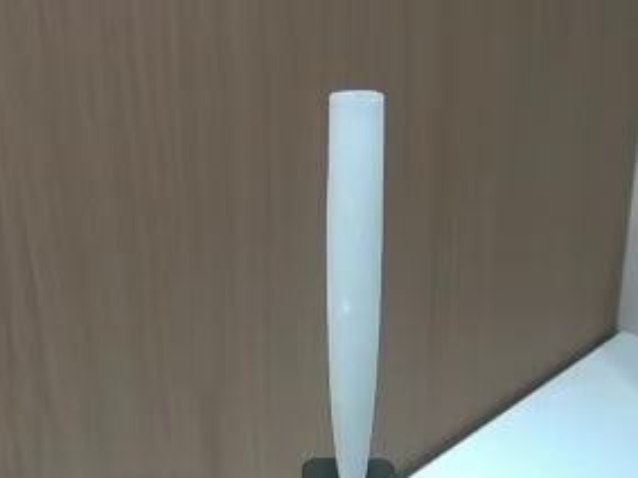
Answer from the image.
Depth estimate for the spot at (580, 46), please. 631 mm
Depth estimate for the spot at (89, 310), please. 368 mm
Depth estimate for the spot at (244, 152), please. 414 mm
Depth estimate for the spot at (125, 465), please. 399 mm
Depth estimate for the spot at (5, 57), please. 318 mm
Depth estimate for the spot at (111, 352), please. 381 mm
